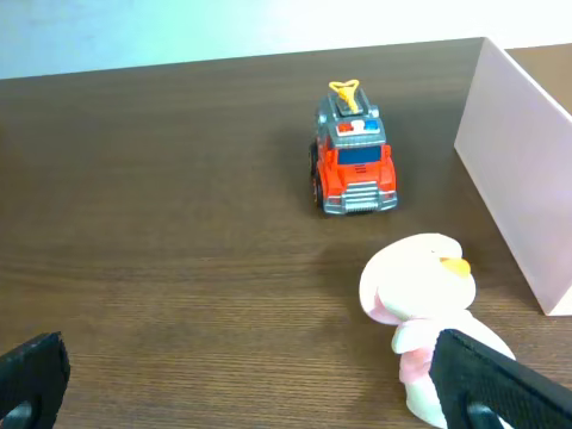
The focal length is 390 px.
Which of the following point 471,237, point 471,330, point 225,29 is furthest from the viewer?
point 225,29

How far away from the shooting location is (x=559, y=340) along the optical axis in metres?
0.24

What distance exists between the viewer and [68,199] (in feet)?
1.20

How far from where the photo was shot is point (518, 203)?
277 mm

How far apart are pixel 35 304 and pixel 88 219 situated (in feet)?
0.30

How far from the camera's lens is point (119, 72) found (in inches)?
23.24

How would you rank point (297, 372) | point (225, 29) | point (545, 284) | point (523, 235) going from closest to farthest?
point (297, 372), point (545, 284), point (523, 235), point (225, 29)

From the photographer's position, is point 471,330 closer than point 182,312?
Yes

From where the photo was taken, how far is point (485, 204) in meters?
0.33

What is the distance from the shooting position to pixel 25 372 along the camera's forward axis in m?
0.07

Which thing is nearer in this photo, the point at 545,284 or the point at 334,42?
the point at 545,284

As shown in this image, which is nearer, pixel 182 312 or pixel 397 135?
pixel 182 312

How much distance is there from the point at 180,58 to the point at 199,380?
0.52m

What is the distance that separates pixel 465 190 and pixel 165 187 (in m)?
0.27

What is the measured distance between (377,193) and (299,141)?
0.13m

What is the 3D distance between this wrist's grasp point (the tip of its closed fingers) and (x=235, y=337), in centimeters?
16.4

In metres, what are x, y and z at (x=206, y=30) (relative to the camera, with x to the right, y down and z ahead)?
(-0.119, -0.275, 0.567)

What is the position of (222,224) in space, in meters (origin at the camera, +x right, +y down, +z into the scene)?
(-0.055, 0.009, 0.327)

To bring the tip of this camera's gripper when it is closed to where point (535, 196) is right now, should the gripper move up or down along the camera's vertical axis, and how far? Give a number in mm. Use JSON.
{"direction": "up", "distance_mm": 46}

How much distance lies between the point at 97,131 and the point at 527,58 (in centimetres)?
54.2

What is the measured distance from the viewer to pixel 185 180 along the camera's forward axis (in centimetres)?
37.5

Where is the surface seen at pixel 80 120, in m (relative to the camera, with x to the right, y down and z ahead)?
(-0.268, -0.122, 0.482)

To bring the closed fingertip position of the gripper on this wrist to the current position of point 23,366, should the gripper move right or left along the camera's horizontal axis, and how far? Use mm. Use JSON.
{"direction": "left", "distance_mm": 44}

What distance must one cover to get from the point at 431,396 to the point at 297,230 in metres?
0.16

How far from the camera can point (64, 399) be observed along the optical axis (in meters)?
0.22

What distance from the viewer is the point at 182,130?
0.44 m

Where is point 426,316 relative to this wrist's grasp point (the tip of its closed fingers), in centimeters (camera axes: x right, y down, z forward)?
(8.5, 2.2, 12.4)
